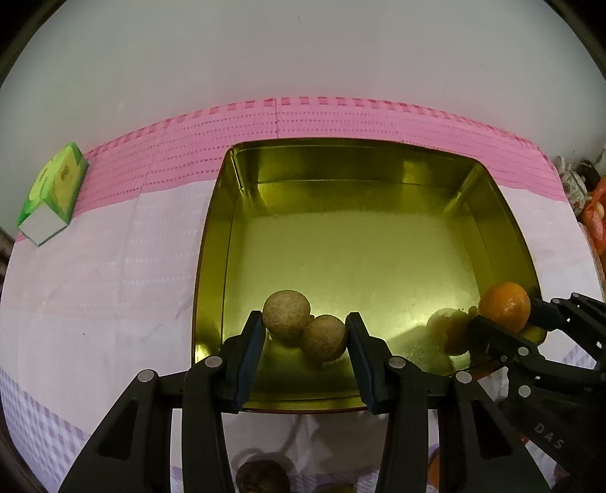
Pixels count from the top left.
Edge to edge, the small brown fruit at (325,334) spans 21 mm.
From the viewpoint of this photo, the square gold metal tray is 179 mm away.
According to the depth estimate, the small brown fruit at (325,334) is 100 mm from the camera.
